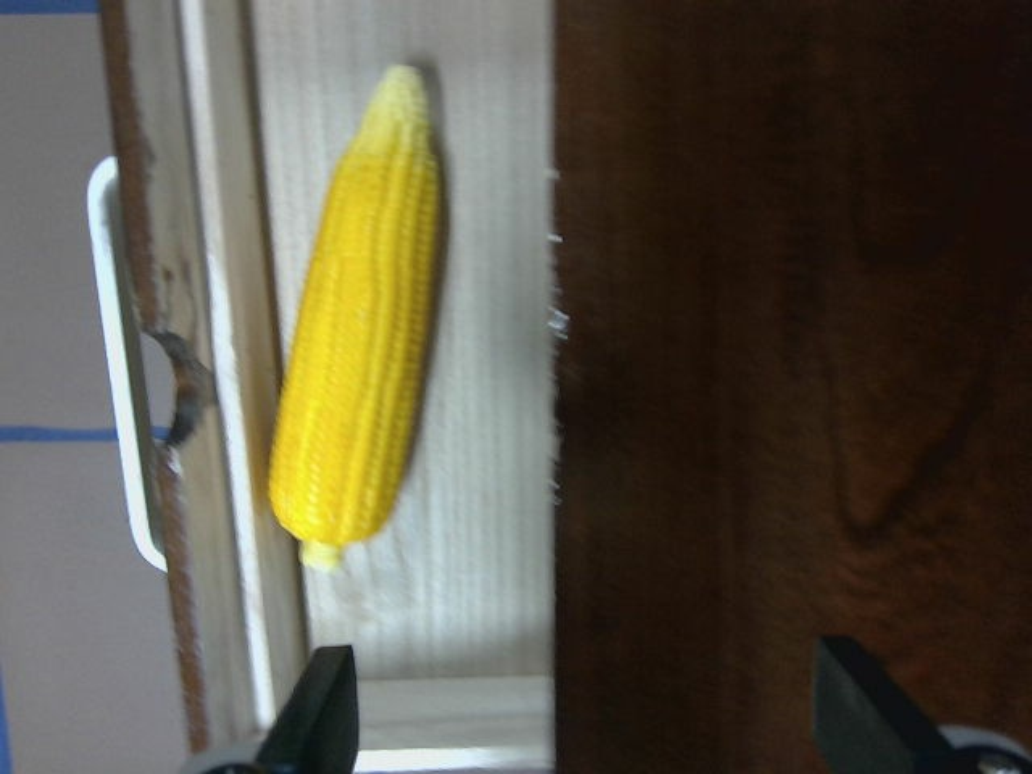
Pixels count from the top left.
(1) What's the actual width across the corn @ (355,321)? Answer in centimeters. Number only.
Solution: 4.8
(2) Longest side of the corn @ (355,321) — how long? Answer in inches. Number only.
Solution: 7.5
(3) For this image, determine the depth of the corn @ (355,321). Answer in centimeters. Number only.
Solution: 26.1
